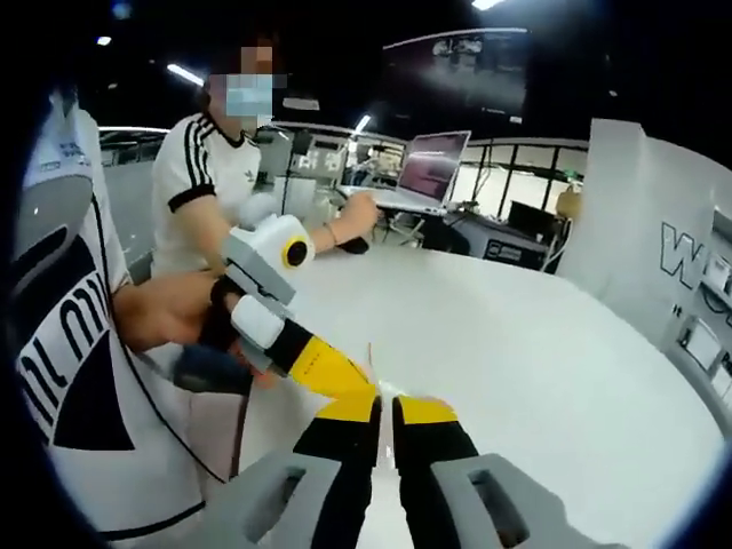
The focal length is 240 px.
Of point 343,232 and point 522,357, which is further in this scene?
point 343,232

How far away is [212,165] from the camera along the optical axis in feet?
1.067

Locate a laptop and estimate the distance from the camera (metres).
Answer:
(429, 170), 0.693 metres

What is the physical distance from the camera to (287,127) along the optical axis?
4.551 metres

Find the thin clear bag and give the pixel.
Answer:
[387,395]

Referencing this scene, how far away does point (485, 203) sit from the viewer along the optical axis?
4.404 metres

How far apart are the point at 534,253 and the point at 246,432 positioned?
9.276ft

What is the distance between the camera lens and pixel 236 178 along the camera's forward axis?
449mm

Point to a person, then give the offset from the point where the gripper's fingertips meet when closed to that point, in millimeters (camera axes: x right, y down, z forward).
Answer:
(217, 173), offset (-327, -272, 229)

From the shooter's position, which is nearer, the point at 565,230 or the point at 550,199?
the point at 565,230

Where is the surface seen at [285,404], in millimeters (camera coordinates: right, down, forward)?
(-82, 104, 181)

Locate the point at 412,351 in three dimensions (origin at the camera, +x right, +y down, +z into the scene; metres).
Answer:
(0.039, 0.082, 0.285)

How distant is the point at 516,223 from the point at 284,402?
4.121 meters

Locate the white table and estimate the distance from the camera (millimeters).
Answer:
[548,344], 355 millimeters

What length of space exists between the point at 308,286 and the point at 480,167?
17.362 feet

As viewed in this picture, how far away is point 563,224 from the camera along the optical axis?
79.24 inches

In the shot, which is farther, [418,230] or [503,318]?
[418,230]

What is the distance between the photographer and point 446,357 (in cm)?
28.5

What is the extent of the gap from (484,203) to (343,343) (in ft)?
16.475

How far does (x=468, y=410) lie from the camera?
0.211 m

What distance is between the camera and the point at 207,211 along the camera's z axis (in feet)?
1.067
